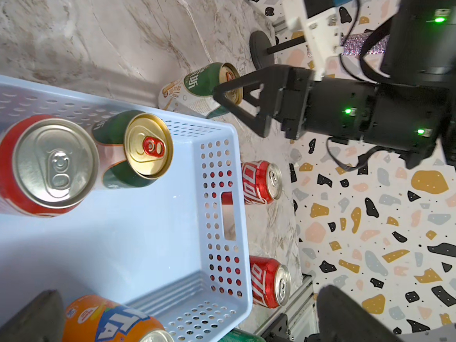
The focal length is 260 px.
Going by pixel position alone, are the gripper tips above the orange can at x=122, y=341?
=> yes
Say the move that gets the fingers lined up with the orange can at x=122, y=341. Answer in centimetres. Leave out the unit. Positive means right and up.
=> -5.0, -11.8
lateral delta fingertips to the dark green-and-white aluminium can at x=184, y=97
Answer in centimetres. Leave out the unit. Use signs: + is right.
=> -0.6
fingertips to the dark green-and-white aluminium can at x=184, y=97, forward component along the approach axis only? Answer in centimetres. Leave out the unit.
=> 27.7
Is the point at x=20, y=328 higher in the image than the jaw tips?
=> no
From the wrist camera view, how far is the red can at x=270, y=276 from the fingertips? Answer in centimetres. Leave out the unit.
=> 32.5
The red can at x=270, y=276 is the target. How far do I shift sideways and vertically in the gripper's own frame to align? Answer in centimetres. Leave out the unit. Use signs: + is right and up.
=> 11.7, -23.0
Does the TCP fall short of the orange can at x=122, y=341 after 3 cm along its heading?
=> yes
